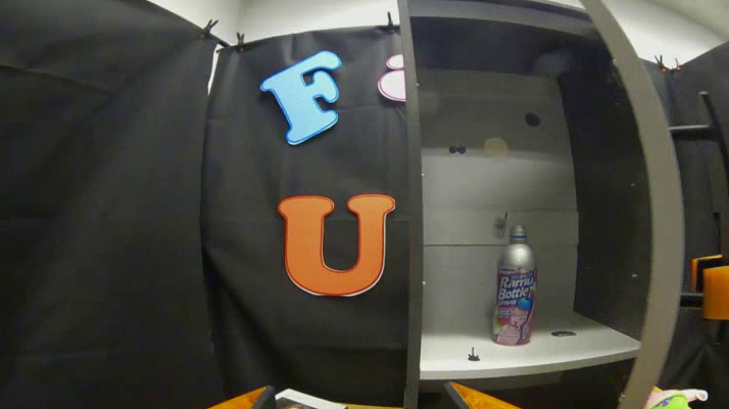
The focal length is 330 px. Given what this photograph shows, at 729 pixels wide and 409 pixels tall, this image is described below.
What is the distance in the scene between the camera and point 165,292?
2.351 ft

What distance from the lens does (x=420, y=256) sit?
34.2 cm

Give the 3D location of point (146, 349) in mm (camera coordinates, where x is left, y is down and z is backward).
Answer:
(569, 399, -624)

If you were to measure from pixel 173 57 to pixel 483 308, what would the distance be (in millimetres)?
1141

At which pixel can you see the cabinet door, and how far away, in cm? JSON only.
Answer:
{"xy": [639, 184], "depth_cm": 37.2}

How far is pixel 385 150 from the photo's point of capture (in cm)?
88.6

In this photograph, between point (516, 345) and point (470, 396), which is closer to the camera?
point (470, 396)

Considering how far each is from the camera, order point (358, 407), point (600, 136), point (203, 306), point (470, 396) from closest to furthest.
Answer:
point (470, 396), point (600, 136), point (358, 407), point (203, 306)

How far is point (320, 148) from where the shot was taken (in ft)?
2.984

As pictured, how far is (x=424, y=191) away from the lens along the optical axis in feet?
2.125

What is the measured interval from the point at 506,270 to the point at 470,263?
0.173m

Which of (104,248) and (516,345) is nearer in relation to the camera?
(516,345)

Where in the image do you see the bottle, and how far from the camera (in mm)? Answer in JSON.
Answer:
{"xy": [515, 288], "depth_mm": 423}

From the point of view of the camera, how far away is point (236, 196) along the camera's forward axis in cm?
88.1

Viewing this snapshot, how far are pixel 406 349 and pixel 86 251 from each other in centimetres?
84.0

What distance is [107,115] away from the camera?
2.011ft

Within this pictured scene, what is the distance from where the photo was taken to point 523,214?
2.009 ft

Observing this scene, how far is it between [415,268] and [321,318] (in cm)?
54.3

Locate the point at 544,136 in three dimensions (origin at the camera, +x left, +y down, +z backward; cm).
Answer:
(-39.6, -18.6, -63.7)
